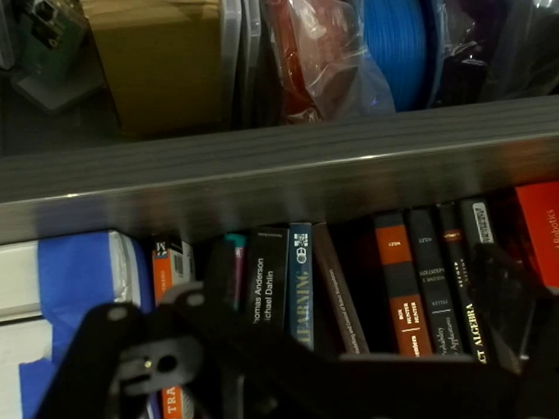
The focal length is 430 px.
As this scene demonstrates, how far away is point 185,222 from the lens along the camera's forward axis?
311mm

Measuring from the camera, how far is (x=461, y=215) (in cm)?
40.9

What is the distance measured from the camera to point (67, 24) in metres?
0.36

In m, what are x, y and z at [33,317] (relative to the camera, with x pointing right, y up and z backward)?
(-0.161, -0.071, -0.278)

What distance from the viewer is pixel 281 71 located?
0.36 meters

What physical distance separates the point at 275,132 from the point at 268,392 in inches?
6.34

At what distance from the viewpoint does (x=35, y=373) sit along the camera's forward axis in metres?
0.27

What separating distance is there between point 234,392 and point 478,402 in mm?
50

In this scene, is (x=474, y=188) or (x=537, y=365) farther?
(x=474, y=188)

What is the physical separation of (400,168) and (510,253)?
0.22 m

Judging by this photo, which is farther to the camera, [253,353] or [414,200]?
[414,200]

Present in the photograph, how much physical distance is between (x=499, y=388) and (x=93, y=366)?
0.08m

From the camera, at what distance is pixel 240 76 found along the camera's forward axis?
39.8 cm

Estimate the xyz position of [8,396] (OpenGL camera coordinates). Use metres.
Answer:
(-0.171, -0.118, -0.268)

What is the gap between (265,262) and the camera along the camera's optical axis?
371mm

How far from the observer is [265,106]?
1.363 feet

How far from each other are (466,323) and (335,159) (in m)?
0.25

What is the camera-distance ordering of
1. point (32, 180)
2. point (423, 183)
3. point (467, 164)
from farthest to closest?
point (423, 183) > point (467, 164) > point (32, 180)

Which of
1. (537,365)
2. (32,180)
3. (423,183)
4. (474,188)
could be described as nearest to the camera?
(537,365)

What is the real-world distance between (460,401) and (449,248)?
34.3 cm

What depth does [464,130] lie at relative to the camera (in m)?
0.23

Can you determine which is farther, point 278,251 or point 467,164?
point 278,251

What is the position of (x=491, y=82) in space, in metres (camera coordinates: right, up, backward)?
(0.193, 0.115, -0.390)
